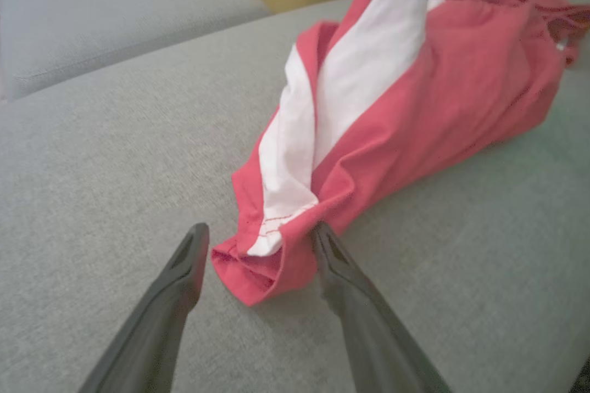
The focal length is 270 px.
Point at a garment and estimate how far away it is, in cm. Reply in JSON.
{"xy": [423, 80], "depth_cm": 12.0}
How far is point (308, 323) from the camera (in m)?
0.12
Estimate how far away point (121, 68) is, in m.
0.30
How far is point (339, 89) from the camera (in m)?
0.12
